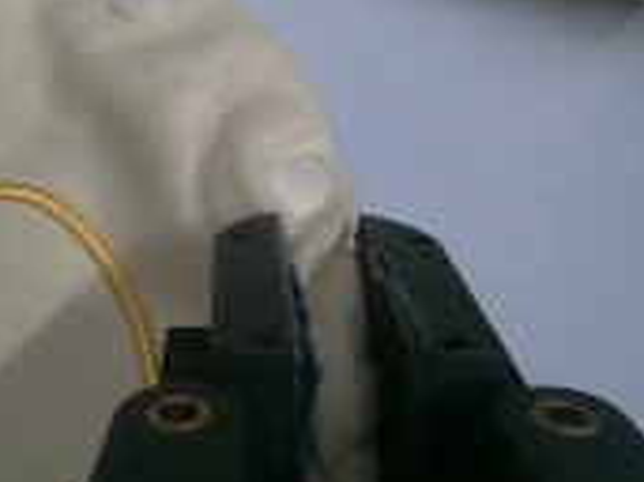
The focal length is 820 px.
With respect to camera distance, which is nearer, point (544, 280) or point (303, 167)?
point (303, 167)

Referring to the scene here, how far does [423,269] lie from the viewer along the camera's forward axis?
9.0cm

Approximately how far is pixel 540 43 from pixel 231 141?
120 mm

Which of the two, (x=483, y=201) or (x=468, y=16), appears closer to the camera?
(x=483, y=201)

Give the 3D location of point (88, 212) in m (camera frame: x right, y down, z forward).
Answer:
(-0.033, -0.004, 0.114)

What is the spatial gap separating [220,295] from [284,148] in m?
0.03

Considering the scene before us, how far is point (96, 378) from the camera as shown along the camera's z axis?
0.10 metres

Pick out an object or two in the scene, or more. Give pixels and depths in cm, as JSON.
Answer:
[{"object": "snap buttons", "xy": [137, 5], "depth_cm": 13.6}]

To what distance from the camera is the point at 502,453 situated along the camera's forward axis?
70mm

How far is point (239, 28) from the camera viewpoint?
0.13 meters

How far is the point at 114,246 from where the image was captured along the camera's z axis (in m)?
0.11

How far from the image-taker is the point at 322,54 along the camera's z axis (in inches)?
6.96

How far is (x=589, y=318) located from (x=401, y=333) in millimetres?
108

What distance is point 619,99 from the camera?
20.8 centimetres

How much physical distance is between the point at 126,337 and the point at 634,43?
0.17 m

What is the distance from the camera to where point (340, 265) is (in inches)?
3.89

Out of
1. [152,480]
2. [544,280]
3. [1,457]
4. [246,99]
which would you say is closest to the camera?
[152,480]

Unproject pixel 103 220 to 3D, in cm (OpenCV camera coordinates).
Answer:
(-3.1, -0.3, 11.4)
